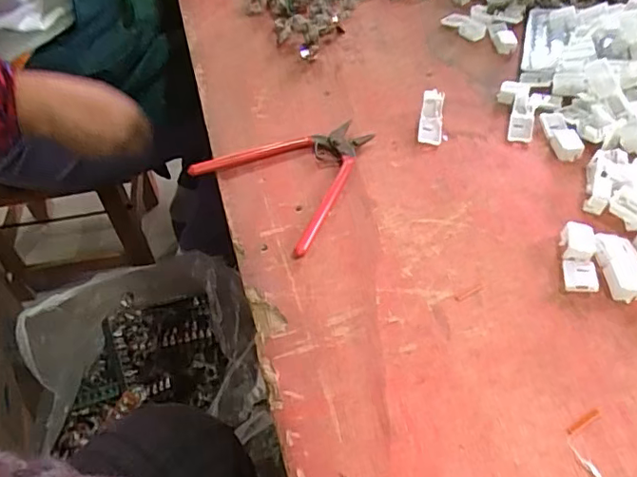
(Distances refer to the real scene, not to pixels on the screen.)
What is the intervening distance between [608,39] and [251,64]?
366mm

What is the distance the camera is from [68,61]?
72.1 centimetres

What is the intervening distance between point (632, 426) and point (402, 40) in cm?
47.3

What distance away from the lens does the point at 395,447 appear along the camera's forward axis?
29.4cm

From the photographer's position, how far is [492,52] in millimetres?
581

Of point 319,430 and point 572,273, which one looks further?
point 572,273

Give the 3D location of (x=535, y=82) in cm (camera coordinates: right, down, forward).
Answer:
(20.9, -15.0, 52.4)

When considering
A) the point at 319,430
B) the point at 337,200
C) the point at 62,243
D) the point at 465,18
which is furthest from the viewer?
the point at 62,243

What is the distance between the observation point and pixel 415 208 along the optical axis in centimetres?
42.2

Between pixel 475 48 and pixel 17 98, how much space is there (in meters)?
0.491

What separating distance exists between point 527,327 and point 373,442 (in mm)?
123

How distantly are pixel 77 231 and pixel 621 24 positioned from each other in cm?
112.0

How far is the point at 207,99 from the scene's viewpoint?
1.806 feet

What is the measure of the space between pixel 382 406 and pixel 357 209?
6.52 inches

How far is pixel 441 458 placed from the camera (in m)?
0.288

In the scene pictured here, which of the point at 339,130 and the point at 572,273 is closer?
the point at 572,273

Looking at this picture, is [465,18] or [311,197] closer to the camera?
[311,197]

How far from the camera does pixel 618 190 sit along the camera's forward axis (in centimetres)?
39.6

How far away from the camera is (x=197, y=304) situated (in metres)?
0.811

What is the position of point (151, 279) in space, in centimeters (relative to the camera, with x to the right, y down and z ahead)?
(-25.2, 6.2, 82.5)

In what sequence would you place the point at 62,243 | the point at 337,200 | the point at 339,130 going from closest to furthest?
the point at 337,200
the point at 339,130
the point at 62,243

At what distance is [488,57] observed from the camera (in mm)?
579

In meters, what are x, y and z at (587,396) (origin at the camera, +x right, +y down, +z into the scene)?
(0.151, 0.089, 0.308)
